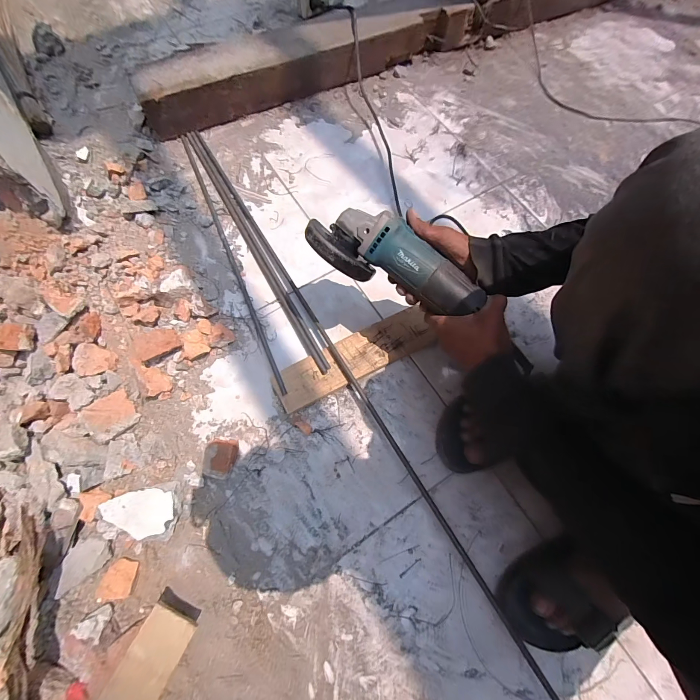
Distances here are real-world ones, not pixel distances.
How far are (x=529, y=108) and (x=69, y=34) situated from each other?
44.28 inches

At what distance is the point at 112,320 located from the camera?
551 millimetres

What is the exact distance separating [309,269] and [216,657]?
0.58 meters

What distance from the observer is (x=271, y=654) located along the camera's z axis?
1.388 feet

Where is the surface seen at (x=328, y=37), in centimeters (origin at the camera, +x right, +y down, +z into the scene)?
(-4.6, -67.0, 71.4)

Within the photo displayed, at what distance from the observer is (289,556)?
18.17 inches

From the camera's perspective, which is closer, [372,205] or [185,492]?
[185,492]

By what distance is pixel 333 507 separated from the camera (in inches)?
19.11

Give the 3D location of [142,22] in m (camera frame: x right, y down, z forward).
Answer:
(-0.516, -0.815, 0.829)

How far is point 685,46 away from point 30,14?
1691 mm

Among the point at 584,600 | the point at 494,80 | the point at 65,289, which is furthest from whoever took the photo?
the point at 494,80

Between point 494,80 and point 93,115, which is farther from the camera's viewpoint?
point 494,80

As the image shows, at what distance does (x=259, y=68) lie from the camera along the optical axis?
2.210ft

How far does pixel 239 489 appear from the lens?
48.7 cm

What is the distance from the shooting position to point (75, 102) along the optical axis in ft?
2.38

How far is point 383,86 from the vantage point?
2.587ft

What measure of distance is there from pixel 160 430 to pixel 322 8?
106.1 centimetres

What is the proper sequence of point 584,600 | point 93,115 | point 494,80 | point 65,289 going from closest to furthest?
point 584,600, point 65,289, point 93,115, point 494,80

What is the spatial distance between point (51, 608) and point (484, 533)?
0.62 m

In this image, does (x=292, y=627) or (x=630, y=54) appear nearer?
(x=292, y=627)

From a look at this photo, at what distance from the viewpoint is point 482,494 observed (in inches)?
19.64

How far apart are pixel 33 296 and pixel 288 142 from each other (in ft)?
1.82

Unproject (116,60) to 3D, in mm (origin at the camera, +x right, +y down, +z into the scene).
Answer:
(-544, -675, 777)
